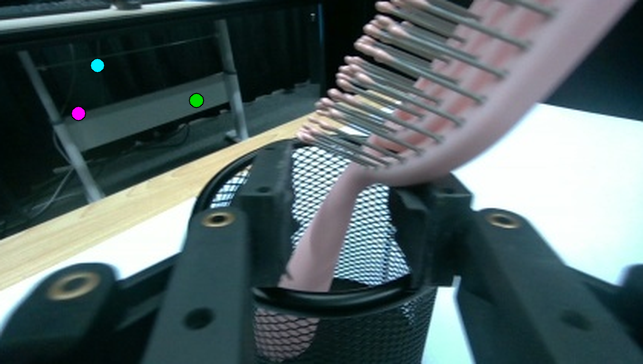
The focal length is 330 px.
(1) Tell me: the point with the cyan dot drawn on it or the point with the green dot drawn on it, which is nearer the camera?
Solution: The point with the cyan dot drawn on it is the nearer one.
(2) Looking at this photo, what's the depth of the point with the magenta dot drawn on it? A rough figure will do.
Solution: Its depth is about 1.3 m.
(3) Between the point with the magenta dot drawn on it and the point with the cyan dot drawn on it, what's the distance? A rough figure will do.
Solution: Just about 0.2 m.
